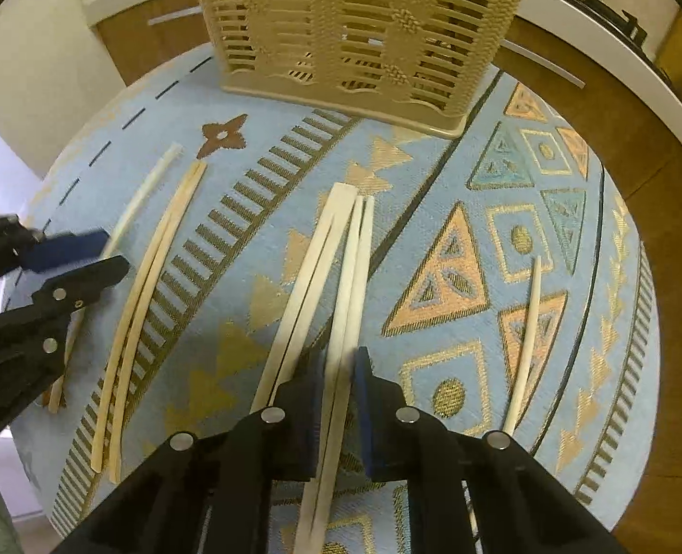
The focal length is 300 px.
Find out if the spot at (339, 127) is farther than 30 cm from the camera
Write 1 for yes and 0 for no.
0
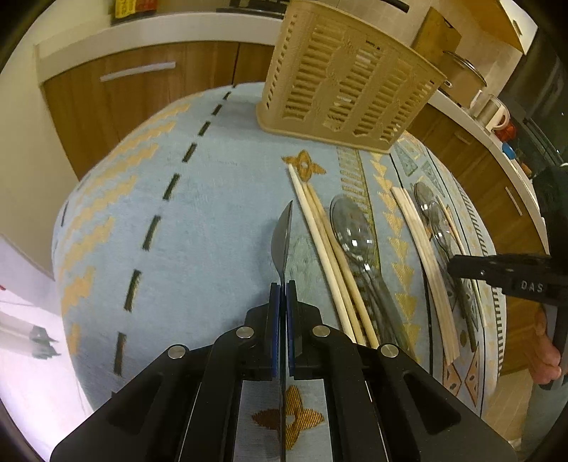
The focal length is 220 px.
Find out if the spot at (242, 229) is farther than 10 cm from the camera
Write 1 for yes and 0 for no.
1
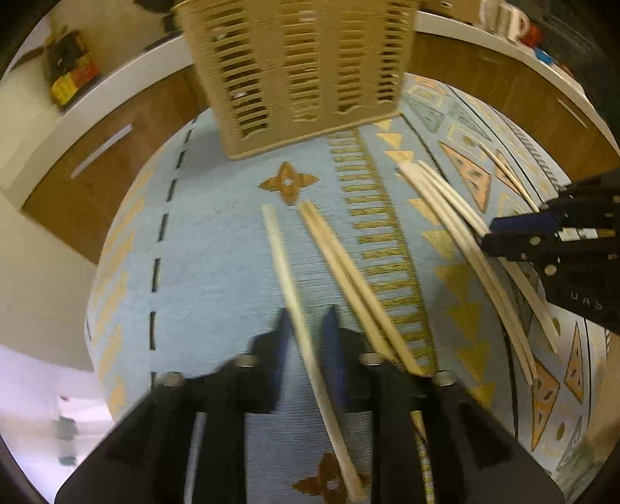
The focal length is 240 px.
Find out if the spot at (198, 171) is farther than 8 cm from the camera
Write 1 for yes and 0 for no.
1
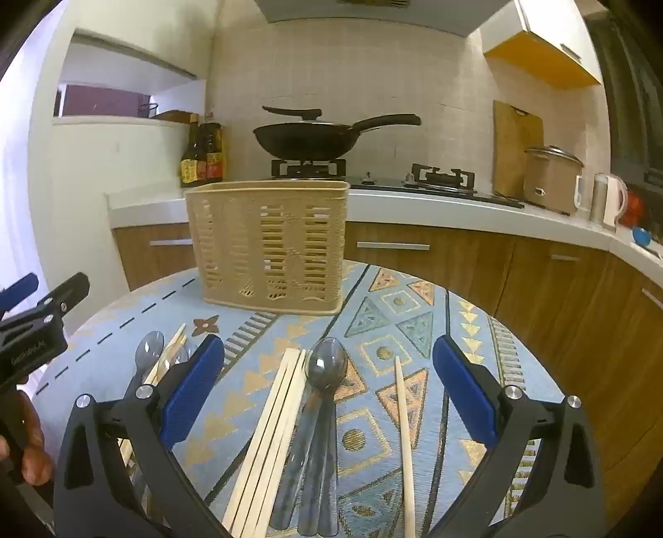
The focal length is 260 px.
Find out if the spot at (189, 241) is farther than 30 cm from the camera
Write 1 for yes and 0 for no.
1
